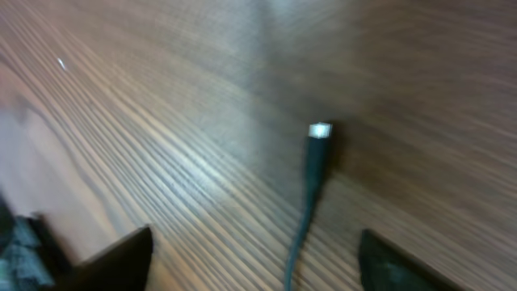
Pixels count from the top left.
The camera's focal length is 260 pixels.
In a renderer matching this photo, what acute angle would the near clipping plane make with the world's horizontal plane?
31°
